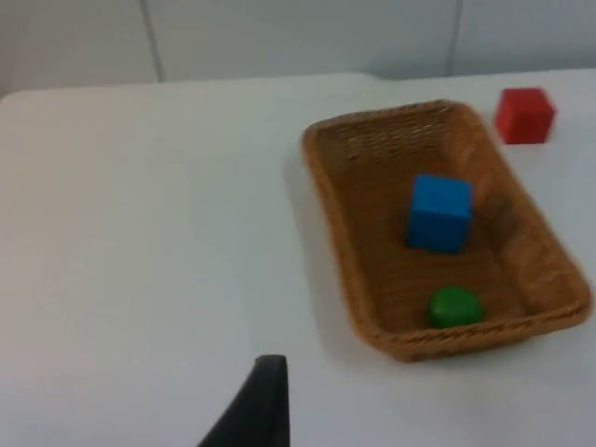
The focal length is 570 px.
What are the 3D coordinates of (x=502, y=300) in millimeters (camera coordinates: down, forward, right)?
(58, 502, 175)

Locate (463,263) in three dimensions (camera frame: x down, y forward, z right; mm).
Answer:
(27, 532, 150)

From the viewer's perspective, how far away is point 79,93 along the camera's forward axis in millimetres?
759

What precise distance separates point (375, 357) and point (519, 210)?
0.611ft

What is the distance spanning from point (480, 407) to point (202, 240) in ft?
0.979

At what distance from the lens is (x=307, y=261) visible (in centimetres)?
55.0

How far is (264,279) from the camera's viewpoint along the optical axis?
0.536m

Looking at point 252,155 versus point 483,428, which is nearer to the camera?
point 483,428

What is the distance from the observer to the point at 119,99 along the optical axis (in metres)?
0.748

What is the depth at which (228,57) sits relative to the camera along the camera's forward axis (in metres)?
0.761

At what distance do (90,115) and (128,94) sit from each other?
6.2cm

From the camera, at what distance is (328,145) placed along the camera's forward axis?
0.609m

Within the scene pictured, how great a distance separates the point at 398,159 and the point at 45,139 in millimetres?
419

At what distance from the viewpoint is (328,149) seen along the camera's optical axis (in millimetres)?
608

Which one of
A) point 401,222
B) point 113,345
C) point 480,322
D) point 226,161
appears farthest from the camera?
point 226,161

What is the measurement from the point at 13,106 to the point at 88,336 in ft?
1.298

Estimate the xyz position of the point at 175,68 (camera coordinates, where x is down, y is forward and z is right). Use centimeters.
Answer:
(-21.9, 76.2, -16.7)

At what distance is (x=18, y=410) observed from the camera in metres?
0.450

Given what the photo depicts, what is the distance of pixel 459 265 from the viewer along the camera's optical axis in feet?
1.737

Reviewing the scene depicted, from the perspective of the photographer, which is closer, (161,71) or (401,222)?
(401,222)

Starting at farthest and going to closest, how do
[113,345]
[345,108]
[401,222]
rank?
1. [345,108]
2. [401,222]
3. [113,345]

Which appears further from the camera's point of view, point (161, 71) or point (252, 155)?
point (161, 71)

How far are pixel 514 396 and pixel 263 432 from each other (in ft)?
1.358
